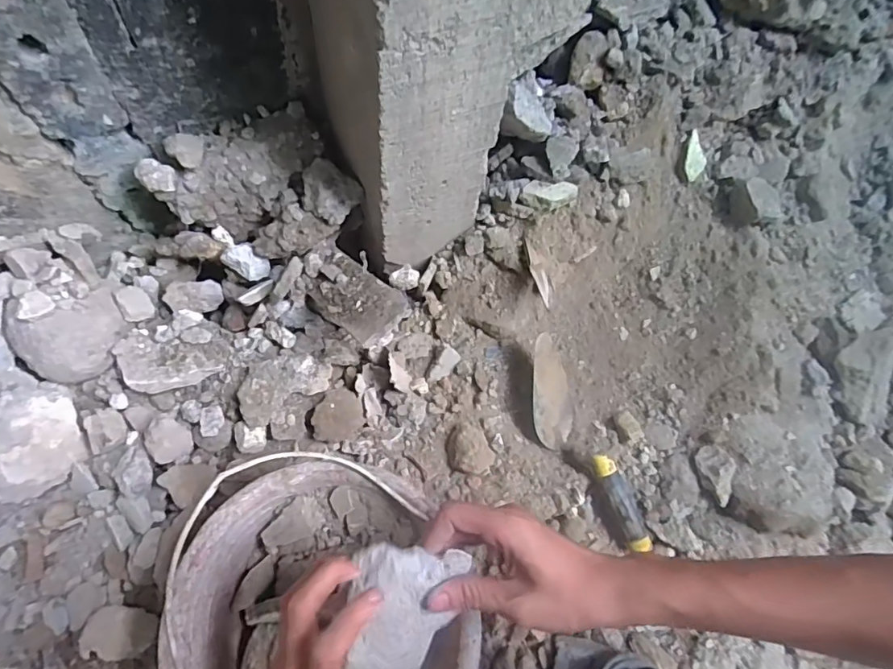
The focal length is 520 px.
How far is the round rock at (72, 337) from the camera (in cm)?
56.8
